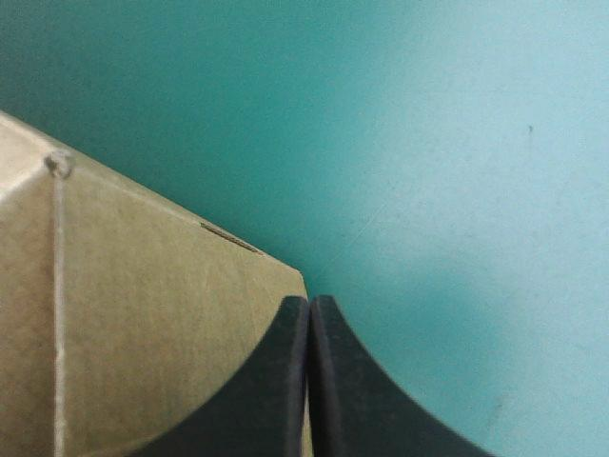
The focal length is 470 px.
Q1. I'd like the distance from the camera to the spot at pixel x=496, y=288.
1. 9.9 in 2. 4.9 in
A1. 1

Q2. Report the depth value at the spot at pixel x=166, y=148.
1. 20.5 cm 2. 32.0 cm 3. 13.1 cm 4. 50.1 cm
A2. 2

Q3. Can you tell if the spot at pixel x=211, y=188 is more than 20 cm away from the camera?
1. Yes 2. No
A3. 1

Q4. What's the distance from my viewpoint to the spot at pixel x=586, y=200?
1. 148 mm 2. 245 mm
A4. 2

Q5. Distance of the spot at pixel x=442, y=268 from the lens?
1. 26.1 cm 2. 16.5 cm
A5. 1

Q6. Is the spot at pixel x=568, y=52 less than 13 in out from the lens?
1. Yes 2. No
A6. 1

